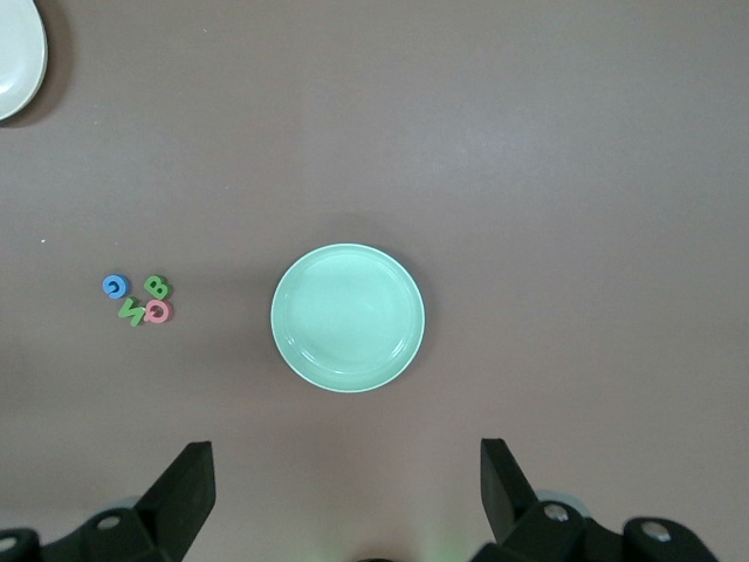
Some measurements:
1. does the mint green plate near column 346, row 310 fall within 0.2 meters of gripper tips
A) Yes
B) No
B) No
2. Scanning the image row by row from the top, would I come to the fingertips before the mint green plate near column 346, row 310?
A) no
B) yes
A) no
